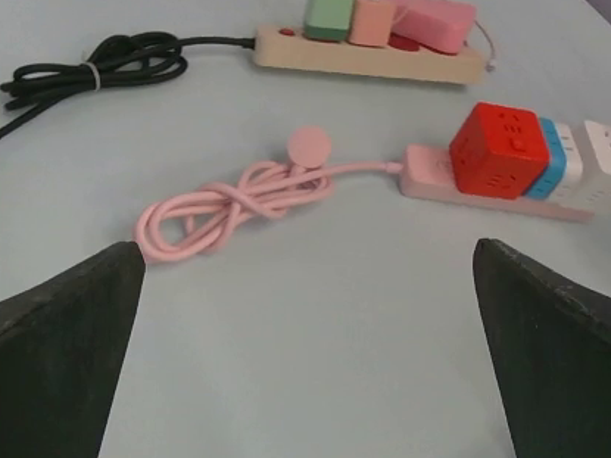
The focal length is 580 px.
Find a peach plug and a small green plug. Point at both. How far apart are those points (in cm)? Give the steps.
Peach plug: at (373, 19), depth ≈ 56.6 cm
Small green plug: at (326, 13), depth ≈ 55.0 cm
Gap across the image ≈ 4.7 cm
Depth gap = 56.6 - 55.0 = 1.6 cm
Distance = sqrt(gap across the image^2 + depth gap^2) = sqrt(4.7^2 + 1.6^2) = 5.0 cm
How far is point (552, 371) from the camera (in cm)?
10.3
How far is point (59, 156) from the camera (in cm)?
45.4
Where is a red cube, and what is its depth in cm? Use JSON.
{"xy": [499, 145], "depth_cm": 47.1}
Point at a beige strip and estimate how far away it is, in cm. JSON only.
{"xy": [278, 52], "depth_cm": 56.0}
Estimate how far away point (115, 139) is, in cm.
47.9
